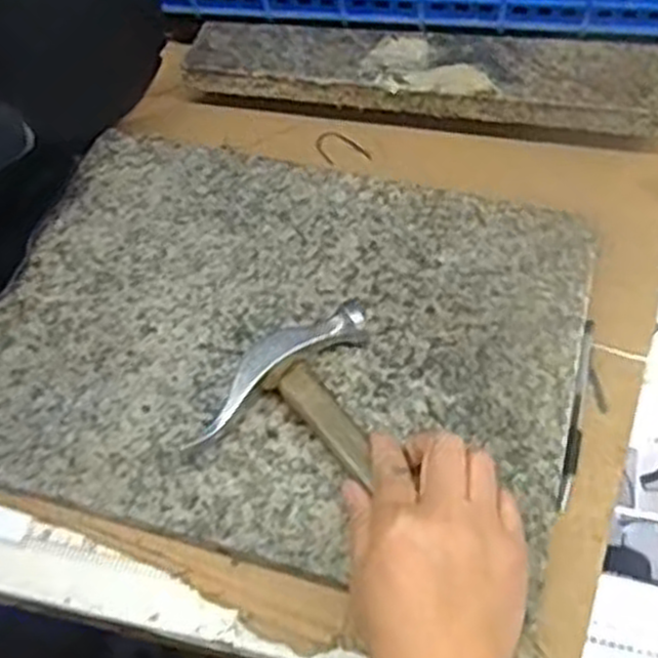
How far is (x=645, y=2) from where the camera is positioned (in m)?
0.62

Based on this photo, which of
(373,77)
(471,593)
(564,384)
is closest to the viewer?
(471,593)

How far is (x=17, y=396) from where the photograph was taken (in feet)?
1.76

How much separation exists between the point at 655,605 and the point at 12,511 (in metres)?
0.39

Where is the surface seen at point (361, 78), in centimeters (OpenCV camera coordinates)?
(2.6, -20.2, 65.6)

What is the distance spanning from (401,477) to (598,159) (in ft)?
1.15

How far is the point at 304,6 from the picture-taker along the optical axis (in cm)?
68.7

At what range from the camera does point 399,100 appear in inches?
25.74

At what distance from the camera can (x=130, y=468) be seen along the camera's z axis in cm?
50.2

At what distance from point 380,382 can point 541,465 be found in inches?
4.32

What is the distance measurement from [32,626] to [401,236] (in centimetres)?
87.6

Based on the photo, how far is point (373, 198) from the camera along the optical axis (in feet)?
2.01

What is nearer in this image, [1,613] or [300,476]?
[300,476]

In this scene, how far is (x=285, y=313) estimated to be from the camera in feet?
1.84

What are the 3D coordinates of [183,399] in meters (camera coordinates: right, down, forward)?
(-0.093, 0.045, 0.529)

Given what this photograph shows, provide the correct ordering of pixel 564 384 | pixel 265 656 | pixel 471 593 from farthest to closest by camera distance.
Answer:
pixel 564 384
pixel 265 656
pixel 471 593

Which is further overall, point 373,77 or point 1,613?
point 1,613

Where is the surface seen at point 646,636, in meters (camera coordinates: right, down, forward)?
(0.175, 0.170, 0.462)

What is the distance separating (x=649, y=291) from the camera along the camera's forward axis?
58.4 cm

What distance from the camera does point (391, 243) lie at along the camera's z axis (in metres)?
0.59

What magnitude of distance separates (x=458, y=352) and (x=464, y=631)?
194 millimetres

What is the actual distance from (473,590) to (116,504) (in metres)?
0.22
